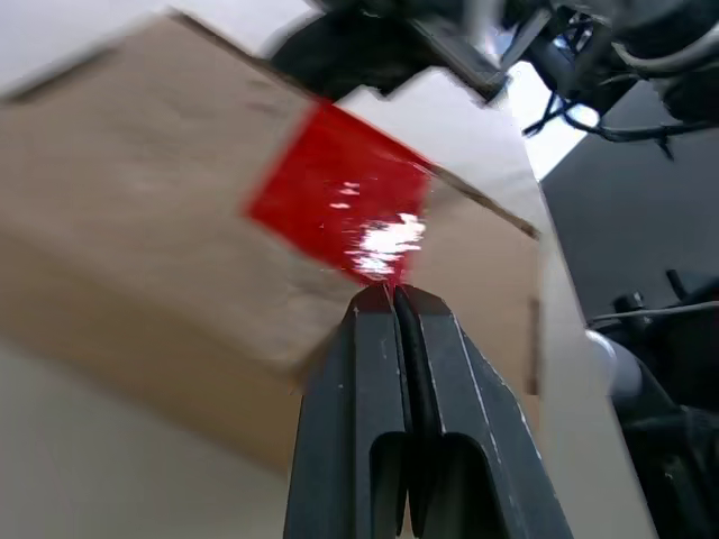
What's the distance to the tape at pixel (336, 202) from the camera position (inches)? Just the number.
4.9
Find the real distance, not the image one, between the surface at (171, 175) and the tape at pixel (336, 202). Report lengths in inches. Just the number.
1.8
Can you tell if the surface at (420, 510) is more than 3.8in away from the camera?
no
